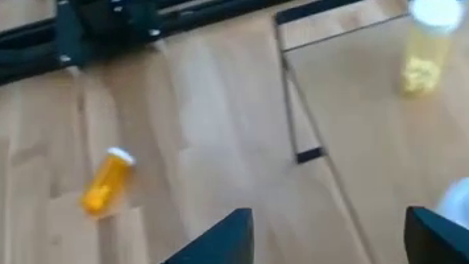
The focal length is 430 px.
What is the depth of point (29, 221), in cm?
41.0
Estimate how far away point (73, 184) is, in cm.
42.9
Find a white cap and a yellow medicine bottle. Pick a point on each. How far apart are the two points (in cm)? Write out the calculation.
White cap: at (435, 5), depth ≈ 22.7 cm
Yellow medicine bottle: at (104, 189), depth ≈ 41.0 cm
Gap across the image ≈ 28.2 cm
Depth gap = 41.0 - 22.7 = 18.3 cm
Total distance = √(gap across the image² + depth gap²) = √(28.2² + 18.3²) = 33.6 cm
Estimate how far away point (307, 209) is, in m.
0.397
